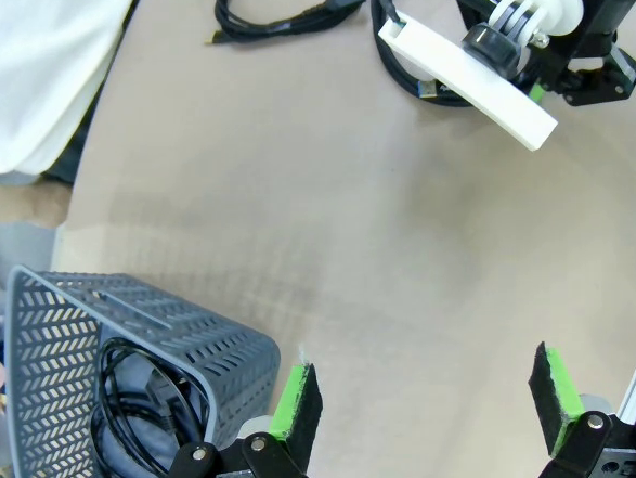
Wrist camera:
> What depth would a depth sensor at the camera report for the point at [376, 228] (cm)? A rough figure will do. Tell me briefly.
Around 30 cm.
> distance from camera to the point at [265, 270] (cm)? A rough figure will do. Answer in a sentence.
The point at [265, 270] sits about 33 cm away.
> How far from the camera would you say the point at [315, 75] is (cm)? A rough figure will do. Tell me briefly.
Looks like 32 cm.
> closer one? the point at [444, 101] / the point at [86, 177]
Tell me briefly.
Should be the point at [444, 101].
